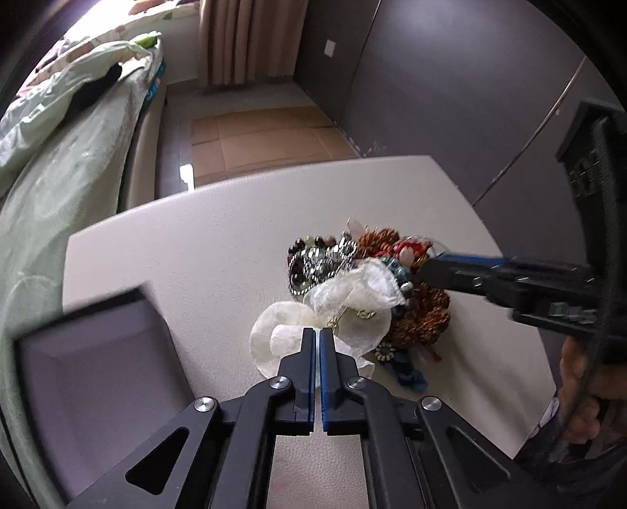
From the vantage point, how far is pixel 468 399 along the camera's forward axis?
0.14 meters

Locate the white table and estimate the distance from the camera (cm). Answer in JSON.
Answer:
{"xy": [196, 235], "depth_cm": 16.5}

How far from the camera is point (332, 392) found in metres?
0.07

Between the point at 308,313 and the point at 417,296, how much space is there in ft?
0.23

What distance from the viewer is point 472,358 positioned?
16.1cm

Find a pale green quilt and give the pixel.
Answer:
[59, 156]

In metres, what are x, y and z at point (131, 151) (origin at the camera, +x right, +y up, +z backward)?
(-0.460, 0.301, -0.415)

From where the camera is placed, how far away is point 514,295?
71 mm

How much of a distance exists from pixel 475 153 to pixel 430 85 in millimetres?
256

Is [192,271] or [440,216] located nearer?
[192,271]

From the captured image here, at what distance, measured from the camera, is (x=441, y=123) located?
0.53 m

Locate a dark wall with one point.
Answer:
[431, 78]

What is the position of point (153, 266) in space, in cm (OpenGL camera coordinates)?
(-11.8, 0.4, -14.7)

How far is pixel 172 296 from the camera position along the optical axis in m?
0.14

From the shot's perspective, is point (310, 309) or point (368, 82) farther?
point (368, 82)

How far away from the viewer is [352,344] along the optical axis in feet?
0.43

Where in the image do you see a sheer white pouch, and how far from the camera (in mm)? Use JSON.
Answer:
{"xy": [282, 337], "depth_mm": 131}

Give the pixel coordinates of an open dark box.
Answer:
[98, 372]

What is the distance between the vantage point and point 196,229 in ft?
0.55

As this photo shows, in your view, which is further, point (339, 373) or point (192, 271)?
point (192, 271)

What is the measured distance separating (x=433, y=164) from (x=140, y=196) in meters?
0.57

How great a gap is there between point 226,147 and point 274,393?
992 millimetres
